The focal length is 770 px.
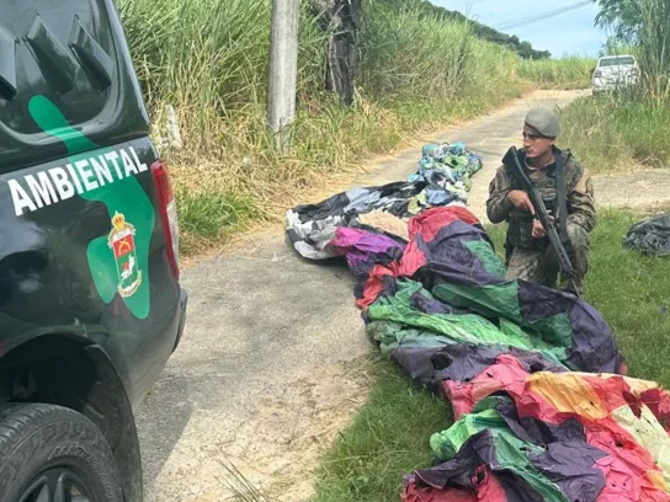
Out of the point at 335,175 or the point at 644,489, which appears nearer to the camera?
the point at 644,489

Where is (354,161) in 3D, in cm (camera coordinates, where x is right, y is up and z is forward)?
(26, 114, 998)

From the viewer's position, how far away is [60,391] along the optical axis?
2.21m

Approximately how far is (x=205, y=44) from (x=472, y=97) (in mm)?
10513

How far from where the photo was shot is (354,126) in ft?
34.9

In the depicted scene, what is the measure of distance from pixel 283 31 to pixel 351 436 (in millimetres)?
6085

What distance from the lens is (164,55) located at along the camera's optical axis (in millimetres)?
7865

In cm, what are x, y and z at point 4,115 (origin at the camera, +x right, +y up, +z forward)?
(-76, 31, 189)

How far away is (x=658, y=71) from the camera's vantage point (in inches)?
469

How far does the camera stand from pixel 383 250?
558 centimetres

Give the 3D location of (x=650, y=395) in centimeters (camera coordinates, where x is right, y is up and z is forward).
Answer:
(129, -59, 298)

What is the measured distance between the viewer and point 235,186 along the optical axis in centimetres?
751

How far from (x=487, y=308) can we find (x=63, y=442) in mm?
2504

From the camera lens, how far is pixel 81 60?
2272 mm

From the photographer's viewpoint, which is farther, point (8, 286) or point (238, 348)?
point (238, 348)

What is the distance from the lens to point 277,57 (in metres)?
8.47

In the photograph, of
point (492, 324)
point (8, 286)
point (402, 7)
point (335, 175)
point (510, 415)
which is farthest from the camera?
point (402, 7)

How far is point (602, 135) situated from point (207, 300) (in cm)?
754

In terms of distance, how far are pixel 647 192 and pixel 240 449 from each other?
6.88 meters

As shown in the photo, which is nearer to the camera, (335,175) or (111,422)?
(111,422)

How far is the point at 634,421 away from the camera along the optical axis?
2.78 metres

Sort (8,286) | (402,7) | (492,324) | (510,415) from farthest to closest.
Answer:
(402,7) > (492,324) > (510,415) > (8,286)

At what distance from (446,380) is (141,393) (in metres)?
1.53
